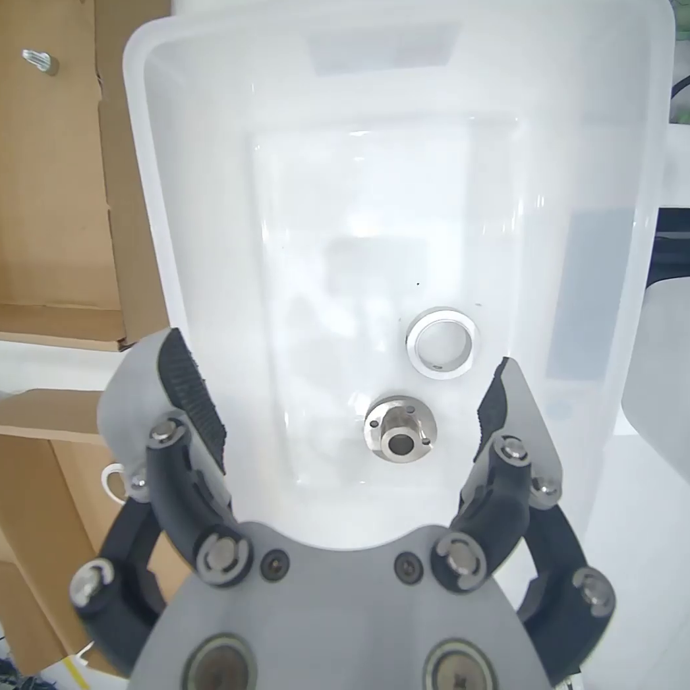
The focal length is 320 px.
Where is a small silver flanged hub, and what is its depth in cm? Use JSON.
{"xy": [400, 428], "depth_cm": 22.3}
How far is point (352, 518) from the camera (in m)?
0.28
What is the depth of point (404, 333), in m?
0.23
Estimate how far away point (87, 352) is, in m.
0.27
